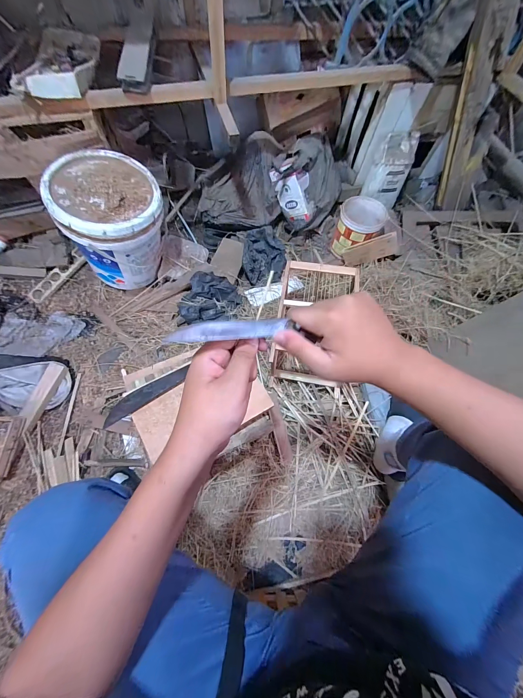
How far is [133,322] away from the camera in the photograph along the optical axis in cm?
97.4

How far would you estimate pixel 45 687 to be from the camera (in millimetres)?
207

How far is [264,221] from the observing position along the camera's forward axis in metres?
1.137

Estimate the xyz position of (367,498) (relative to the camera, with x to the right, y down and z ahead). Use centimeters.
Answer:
(30.9, 43.5, 78.1)

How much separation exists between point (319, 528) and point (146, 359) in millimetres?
752

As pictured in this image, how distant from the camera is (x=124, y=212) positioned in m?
0.761

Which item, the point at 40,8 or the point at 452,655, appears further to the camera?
the point at 40,8

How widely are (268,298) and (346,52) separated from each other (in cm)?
78.6

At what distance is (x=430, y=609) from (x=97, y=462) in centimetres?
83.8

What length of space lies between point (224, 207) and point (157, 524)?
115.3 cm

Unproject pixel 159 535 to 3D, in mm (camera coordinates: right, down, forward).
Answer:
(-91, 166, 238)

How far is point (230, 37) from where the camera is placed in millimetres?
1111

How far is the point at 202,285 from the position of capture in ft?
3.239

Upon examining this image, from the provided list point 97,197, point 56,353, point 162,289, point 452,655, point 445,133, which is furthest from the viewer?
point 445,133

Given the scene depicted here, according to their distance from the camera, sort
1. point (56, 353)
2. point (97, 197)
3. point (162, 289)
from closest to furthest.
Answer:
point (97, 197) < point (56, 353) < point (162, 289)

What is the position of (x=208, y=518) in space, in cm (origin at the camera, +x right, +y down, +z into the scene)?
(-14.4, 46.6, 73.8)

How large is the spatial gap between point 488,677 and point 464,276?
3.513ft

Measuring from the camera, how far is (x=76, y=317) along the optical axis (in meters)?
0.950

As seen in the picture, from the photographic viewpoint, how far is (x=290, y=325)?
0.282m

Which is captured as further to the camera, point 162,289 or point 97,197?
point 162,289

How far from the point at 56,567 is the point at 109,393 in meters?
0.627

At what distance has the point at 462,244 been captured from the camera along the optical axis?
3.547ft

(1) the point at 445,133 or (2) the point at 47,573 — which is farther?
(1) the point at 445,133
